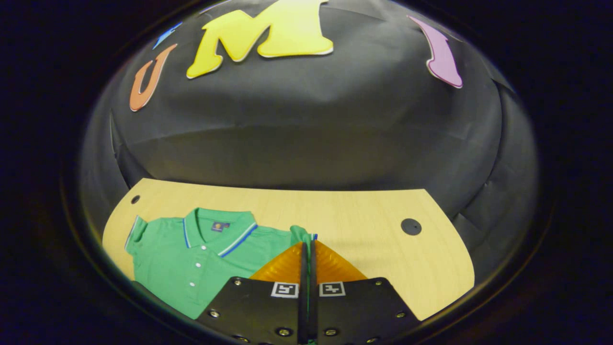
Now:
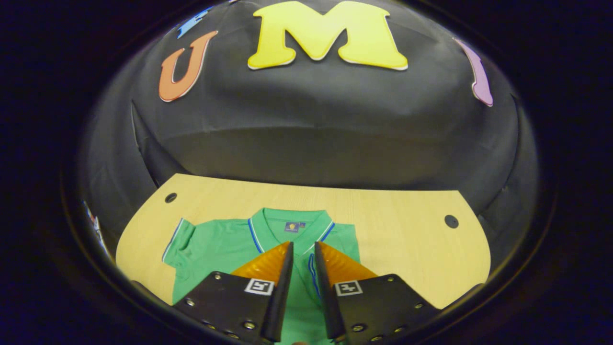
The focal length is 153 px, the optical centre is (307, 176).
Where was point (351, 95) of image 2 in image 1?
[268, 90]
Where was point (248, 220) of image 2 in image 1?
[183, 219]
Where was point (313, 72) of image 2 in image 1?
[235, 73]
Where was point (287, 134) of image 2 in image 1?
[215, 136]
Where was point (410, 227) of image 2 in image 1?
[349, 232]
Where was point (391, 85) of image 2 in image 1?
[313, 72]
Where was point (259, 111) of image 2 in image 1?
[193, 117]
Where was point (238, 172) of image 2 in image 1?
[185, 175]
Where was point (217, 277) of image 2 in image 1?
on the gripper
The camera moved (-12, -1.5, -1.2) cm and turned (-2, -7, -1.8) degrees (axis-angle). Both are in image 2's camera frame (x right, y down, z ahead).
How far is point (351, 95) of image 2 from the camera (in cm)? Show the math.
Same point in image 1: (268, 90)
Lens distortion: too large to triangulate
Estimated depth ≈ 24.5 cm
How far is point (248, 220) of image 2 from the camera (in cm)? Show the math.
Same point in image 1: (183, 219)
Lens distortion: too large to triangulate
Estimated depth ≈ 28.2 cm
